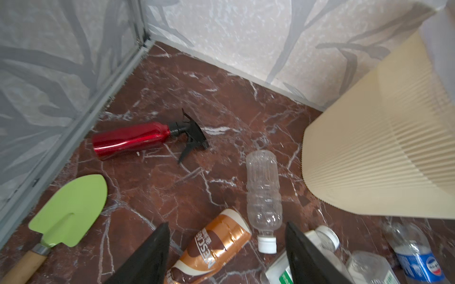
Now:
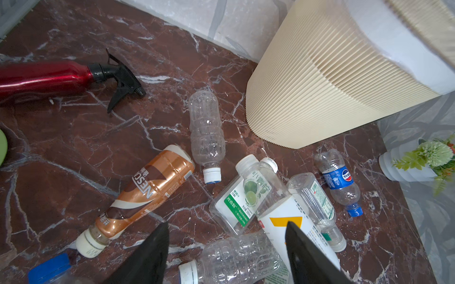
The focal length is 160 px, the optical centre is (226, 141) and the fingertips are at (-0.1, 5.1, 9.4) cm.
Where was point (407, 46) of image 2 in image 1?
out of view
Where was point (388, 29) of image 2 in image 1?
out of view
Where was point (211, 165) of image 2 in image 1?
[266, 233]
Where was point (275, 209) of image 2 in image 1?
out of view
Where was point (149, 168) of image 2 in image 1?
[210, 234]
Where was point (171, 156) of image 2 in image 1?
[230, 223]
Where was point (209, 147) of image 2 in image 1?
[267, 216]
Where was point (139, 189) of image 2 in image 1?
[201, 257]
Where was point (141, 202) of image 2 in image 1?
[202, 270]
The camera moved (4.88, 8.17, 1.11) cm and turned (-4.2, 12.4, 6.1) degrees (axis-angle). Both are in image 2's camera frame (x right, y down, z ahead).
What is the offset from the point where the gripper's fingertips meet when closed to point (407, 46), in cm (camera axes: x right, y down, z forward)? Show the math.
Same point in image 1: out of view, so can't triangulate
Depth by eye ≈ 16.6 cm
Right of the camera ≈ 18.8 cm
Down from the camera ≈ -9.3 cm
From the fingertips = (right, down, depth) - fingertips = (18.8, -9.3, 16.6) - (-0.1, 5.1, 9.4) = (18.9, -14.4, 7.2) cm
If I closed now, would that point be between the fingertips? no
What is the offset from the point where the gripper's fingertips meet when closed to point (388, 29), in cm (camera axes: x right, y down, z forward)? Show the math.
Same point in image 1: out of view, so can't triangulate
Depth by eye ≈ 16.3 cm
Right of the camera ≈ 16.6 cm
Down from the camera ≈ -10.7 cm
From the fingertips = (right, down, depth) - fingertips = (16.6, -10.7, 16.3) - (-0.1, 5.1, 9.4) = (16.7, -15.8, 6.9) cm
If I closed now, would that point be between the fingertips? no
